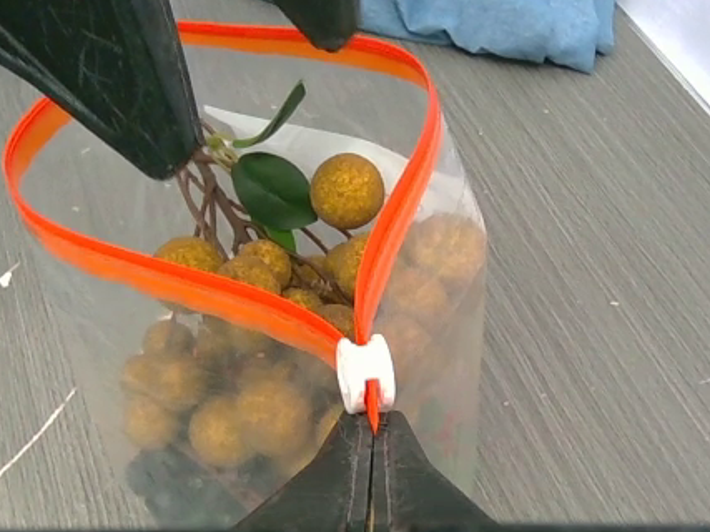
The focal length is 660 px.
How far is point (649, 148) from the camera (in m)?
0.56
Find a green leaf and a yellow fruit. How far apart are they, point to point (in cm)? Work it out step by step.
Green leaf: pixel (270, 183), depth ≈ 25.2 cm
Yellow fruit: pixel (348, 183), depth ≈ 23.7 cm
Difference in the image plane ≈ 3.1 cm
Depth difference = 25.2 - 23.7 = 1.5 cm
Distance = √(difference in the image plane² + depth difference²) = √(3.1² + 1.5²) = 3.4 cm
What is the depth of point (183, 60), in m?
0.11
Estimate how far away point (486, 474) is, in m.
0.40
